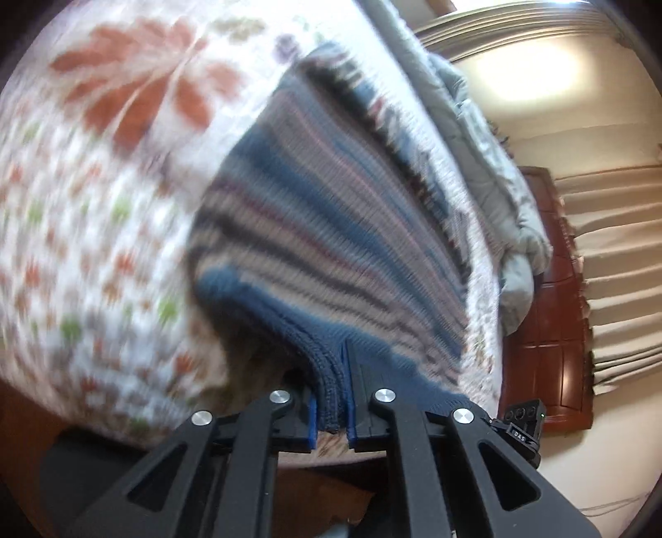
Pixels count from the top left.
viewer distance to pixel (255, 273) (cm): 15.8
farther object (pixel (153, 380) | pixel (335, 232)): pixel (335, 232)
lens-to-pixel (519, 333) distance (cm): 104.4
nearest to cam (pixel (139, 331)|pixel (421, 161)): pixel (139, 331)
distance camera to pixel (131, 149) (cm): 10.3
direct distance pixel (421, 161)–pixel (131, 149) (cm): 44.8
pixel (255, 273) to pixel (519, 333) dist (cm): 139.3
pixel (153, 380)–pixel (335, 232) distance (cm): 18.4
